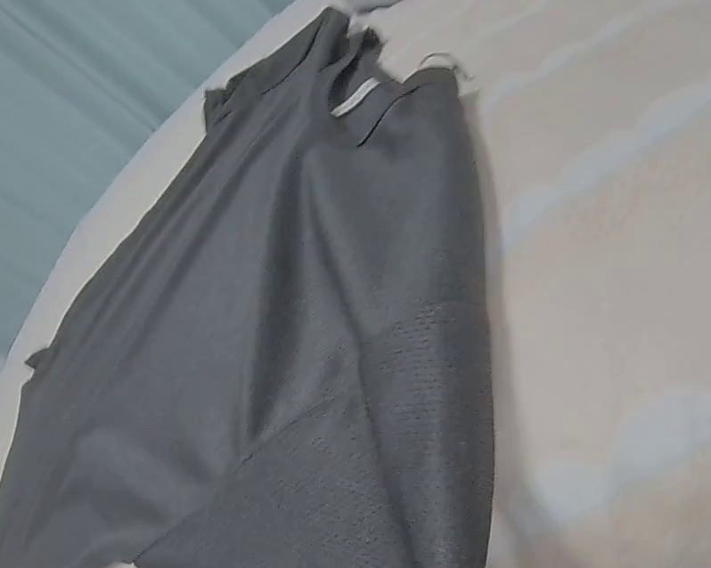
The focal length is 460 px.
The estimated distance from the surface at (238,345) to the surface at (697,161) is 18.5 cm.
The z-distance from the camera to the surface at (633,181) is 11.7 cm.
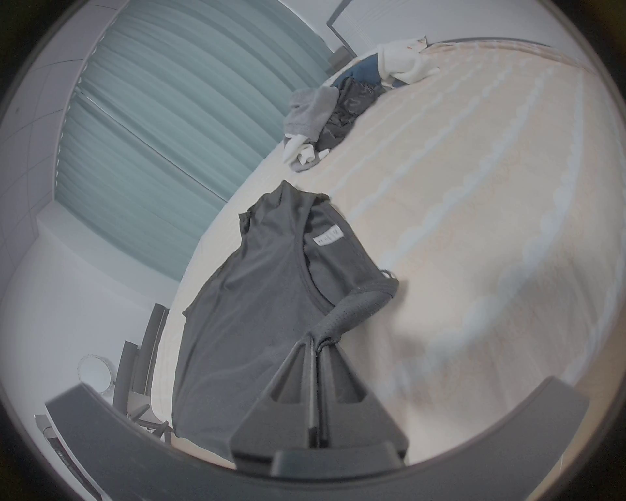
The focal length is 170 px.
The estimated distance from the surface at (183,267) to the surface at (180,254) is 26.0 cm.
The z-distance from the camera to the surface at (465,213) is 10.2 cm.
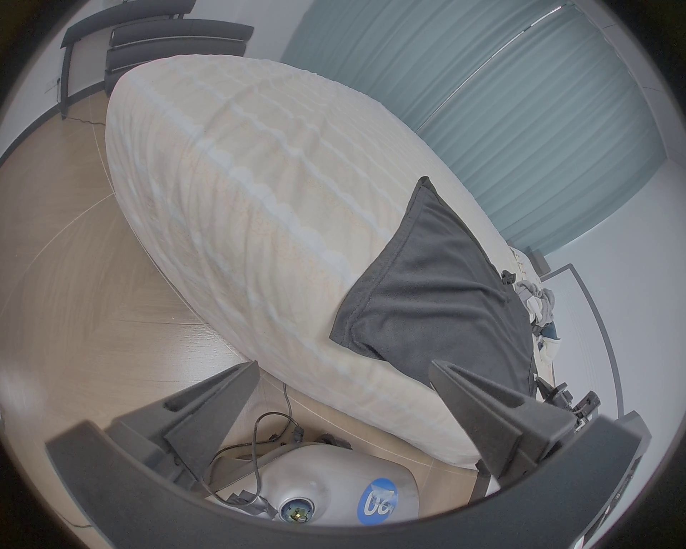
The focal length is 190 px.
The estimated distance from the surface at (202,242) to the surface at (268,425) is 47.0 cm.
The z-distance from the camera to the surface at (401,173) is 33.3 cm.
